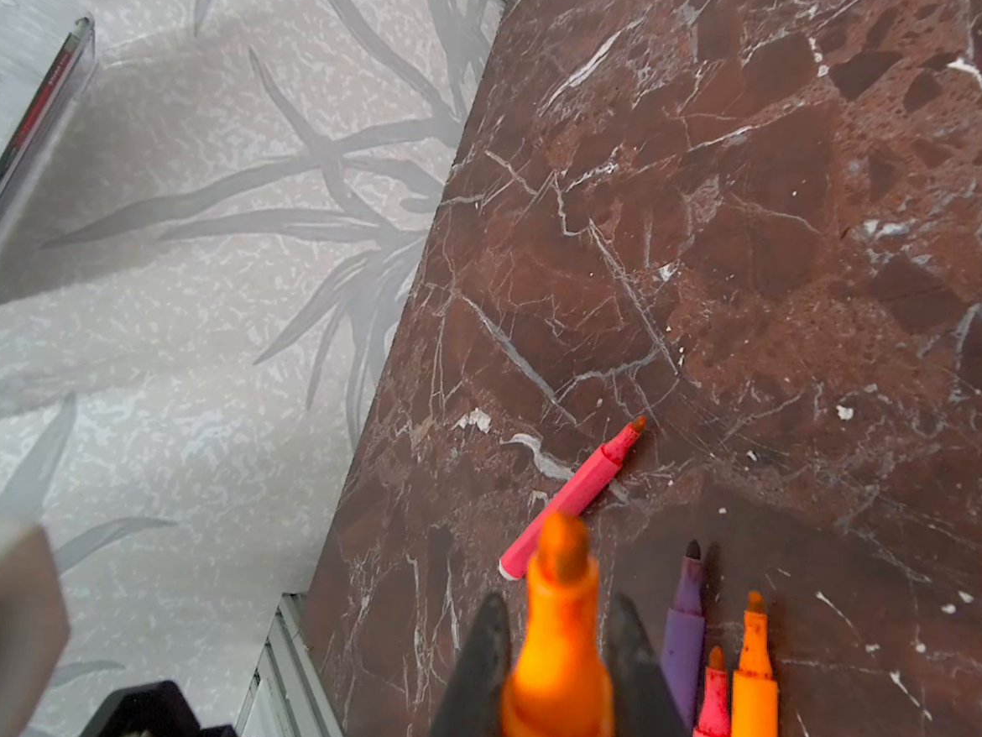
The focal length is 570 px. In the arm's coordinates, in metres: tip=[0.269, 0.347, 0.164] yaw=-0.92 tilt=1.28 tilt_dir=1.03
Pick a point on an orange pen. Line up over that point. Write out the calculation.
Orange pen: pixel (555, 692)
Where the gripper would land: (541, 621)
Error right in the image ~ 0.020 m
Error up in the image ~ -0.010 m
Image right, in the arm's axes = (cos(yaw), sin(yaw)) = (cos(-0.92), sin(-0.92)) = (0.606, -0.796)
Image up, in the arm's axes = (-sin(yaw), cos(yaw)) = (0.796, 0.606)
Move = error right * image right + error up * image up = 0.020 * (0.606, -0.796) + (-0.010) * (0.796, 0.606) = (0.004, -0.022) m
Goal = tip + move = (0.269, 0.347) + (0.004, -0.022) = (0.273, 0.325) m
Length of the move = sqrt(0.004**2 + (-0.022)**2) = 0.022 m
Already lined up (within 0.02 m)? 0.022 >= 0.02, so no
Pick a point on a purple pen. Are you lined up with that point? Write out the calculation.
Purple pen: pixel (683, 625)
Where the gripper would land: (541, 621)
Error right in the image ~ -0.081 m, after correcting for the viewing angle (in raw pixels, the point is right of the landing spot)
Error up in the image ~ 0.019 m
Image right, in the arm's axes = (cos(yaw), sin(yaw)) = (cos(-0.92), sin(-0.92)) = (0.606, -0.796)
Image up, in the arm's axes = (-sin(yaw), cos(yaw)) = (0.796, 0.606)
Move = error right * image right + error up * image up = -0.081 * (0.606, -0.796) + 0.019 * (0.796, 0.606) = (-0.034, 0.076) m
Goal = tip + move = (0.269, 0.347) + (-0.034, 0.076) = (0.235, 0.423) m
Length of the move = sqrt((-0.034)**2 + 0.076**2) = 0.083 m
Lined up (within 0.02 m)? 0.083 >= 0.02, so no
